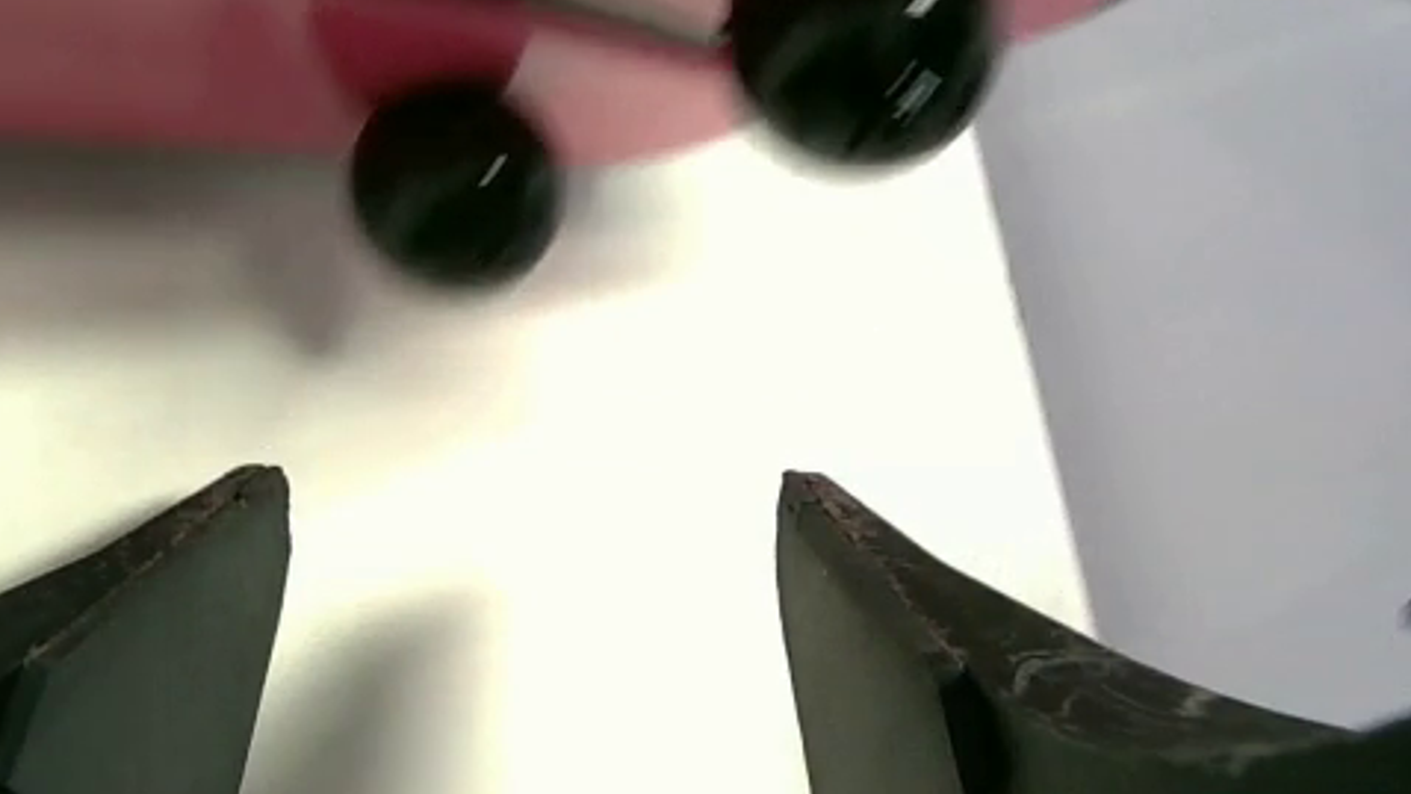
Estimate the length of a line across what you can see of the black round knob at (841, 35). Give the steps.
True size ≈ 2.7 cm
Endpoints: (732, 54), (991, 11)
Size in the image = √((991 − 732)² + (54 − 11)²) = 263 px
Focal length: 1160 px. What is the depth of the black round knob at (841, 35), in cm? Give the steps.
Depth = focal length × true size / size in the image = 1160 × 2.7 / 263 = 11.9 cm
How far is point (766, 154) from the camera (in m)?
0.342
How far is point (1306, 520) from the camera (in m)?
0.552
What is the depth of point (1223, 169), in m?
0.556
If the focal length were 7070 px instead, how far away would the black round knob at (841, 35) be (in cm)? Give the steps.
Depth = focal length × true size / size in the image = 7070 × 2.7 / 263 = 72.6 cm
